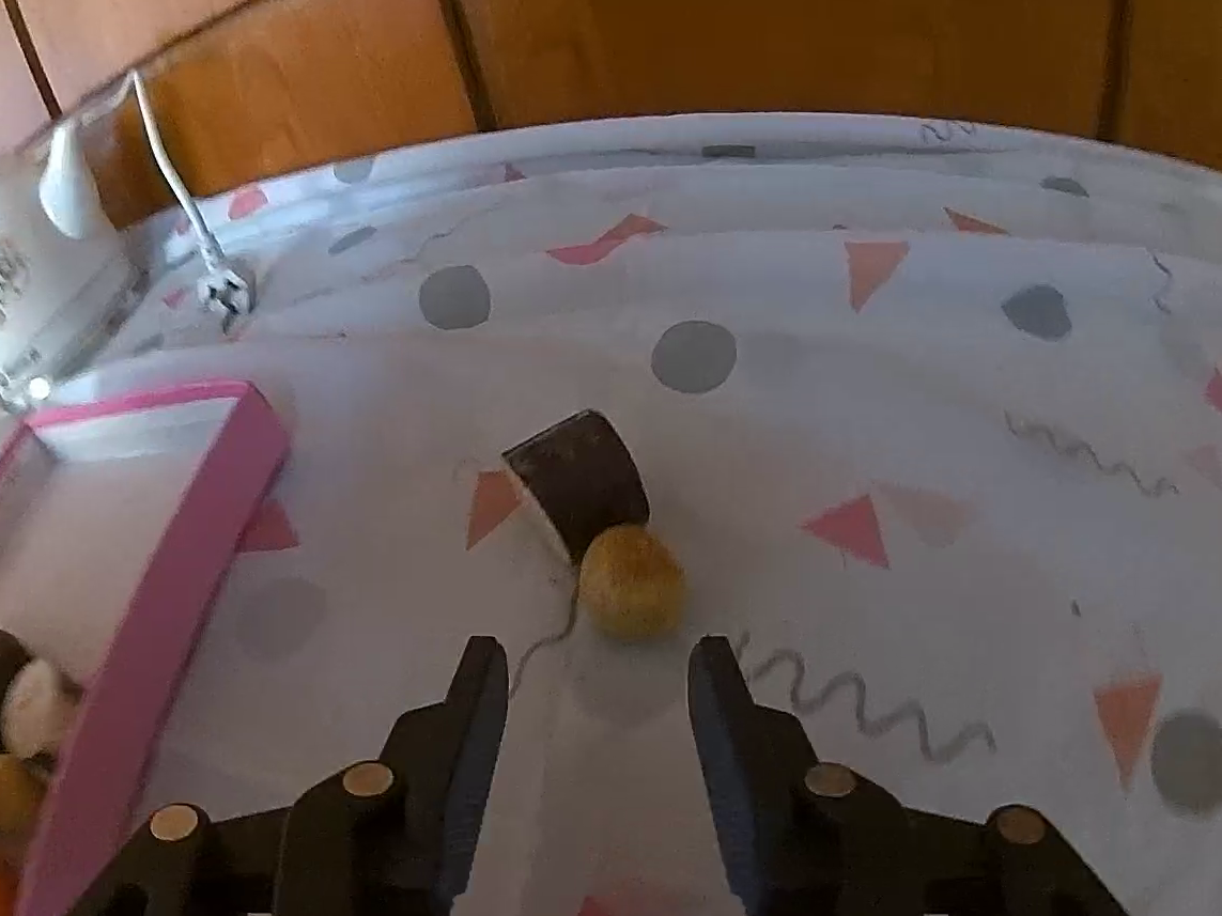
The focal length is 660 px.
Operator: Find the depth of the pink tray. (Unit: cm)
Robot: 20.8
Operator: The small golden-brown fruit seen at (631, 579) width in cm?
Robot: 2.4
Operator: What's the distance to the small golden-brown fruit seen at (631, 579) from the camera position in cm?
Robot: 14.7
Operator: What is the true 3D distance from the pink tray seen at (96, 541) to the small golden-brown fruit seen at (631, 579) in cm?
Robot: 21.8
